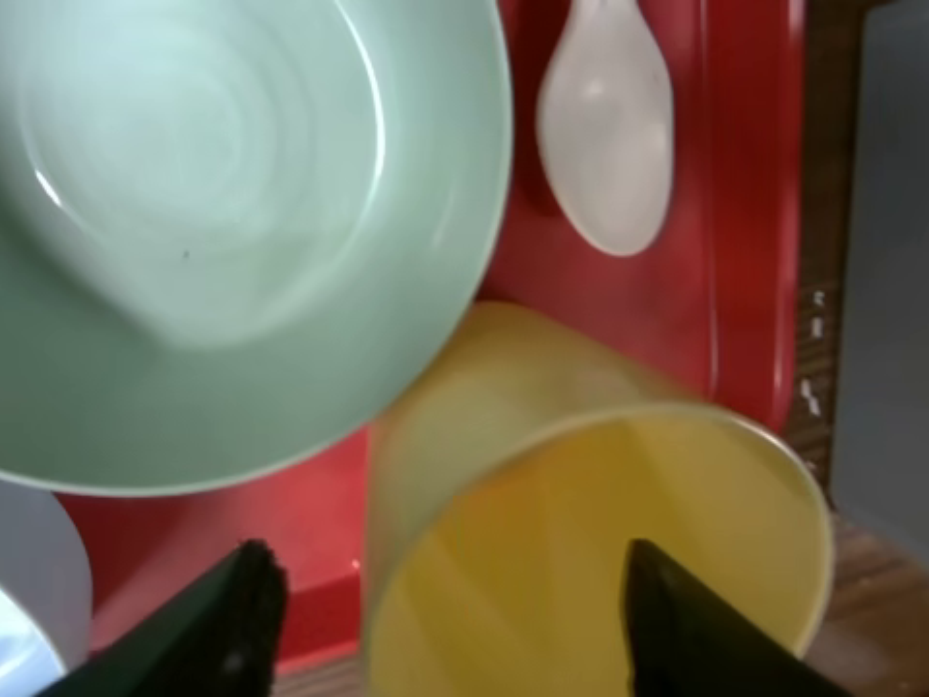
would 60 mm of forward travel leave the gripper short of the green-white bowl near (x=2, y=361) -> No.
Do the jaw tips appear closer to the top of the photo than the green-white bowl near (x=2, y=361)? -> No.
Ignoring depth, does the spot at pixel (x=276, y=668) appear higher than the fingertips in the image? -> No.
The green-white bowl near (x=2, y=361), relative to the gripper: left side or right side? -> Left.
